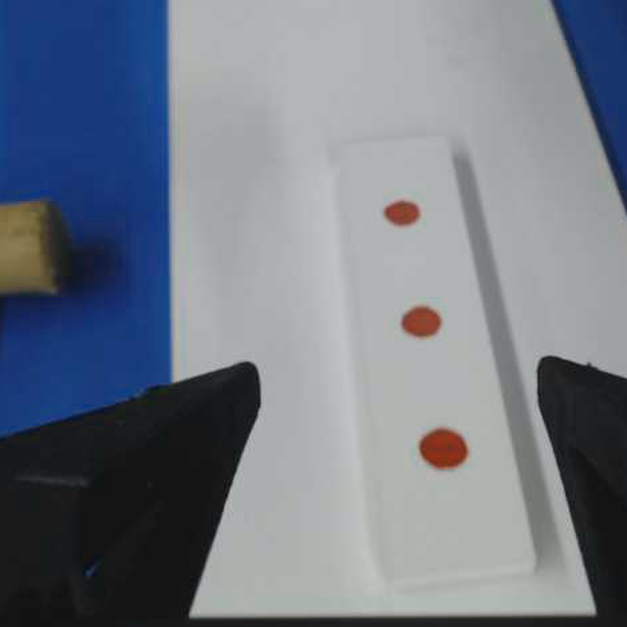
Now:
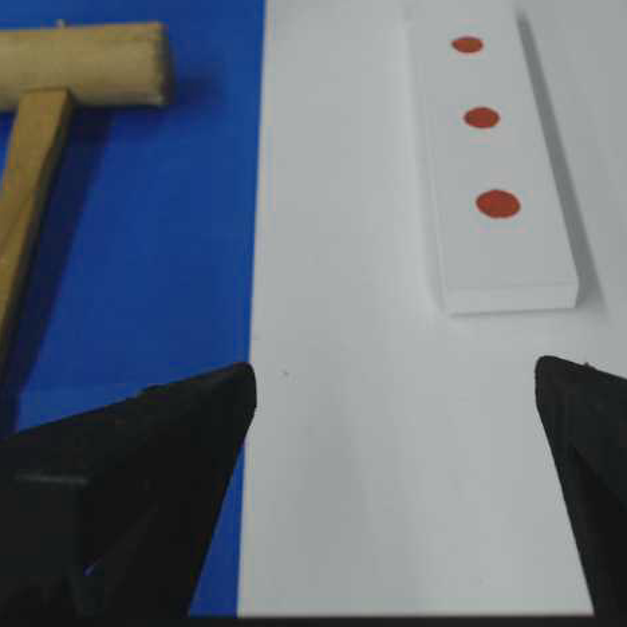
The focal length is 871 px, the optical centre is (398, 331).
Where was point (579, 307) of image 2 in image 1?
[538, 573]
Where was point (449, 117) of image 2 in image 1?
[385, 320]
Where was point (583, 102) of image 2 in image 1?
[532, 272]
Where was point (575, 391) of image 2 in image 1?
on the gripper
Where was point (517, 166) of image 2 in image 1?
[463, 389]
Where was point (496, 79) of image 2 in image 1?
[435, 261]
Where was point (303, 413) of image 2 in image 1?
out of view
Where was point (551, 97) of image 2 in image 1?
[497, 266]
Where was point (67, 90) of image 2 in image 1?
out of view
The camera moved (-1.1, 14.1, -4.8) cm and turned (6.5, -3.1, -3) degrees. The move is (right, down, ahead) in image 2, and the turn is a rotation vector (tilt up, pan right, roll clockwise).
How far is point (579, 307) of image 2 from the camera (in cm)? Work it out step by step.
In image 1: (538, 573)
Lens distortion: small
Corrected for the turn = (538, 573) rotated by (-6.5, 3.1, 3) degrees = (577, 695)
Shift in y = 695 - 307 = 388 px
Pixels from centre = 695 - 331 = 364 px
Depth = (focal length · move down - pixels from centre · move ahead) / shift = (871 · 14.1 - 364 · (-4.8)) / 388 = (12281.1 - (-1747.2)) / 388 = 14028.3 / 388 = 36.2 cm
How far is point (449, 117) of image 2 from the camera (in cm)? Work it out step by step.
In image 1: (385, 320)
Lens distortion: small
Corrected for the turn = (385, 320) rotated by (-6.5, 3.1, 3) degrees = (430, 420)
Shift in y = 420 - 117 = 303 px
Pixels from centre = 420 - 331 = 89 px
Depth = (focal length · move down - pixels from centre · move ahead) / shift = (871 · 14.1 - 89 · (-4.8)) / 303 = (12281.1 - (-427.2)) / 303 = 12708.3 / 303 = 41.9 cm
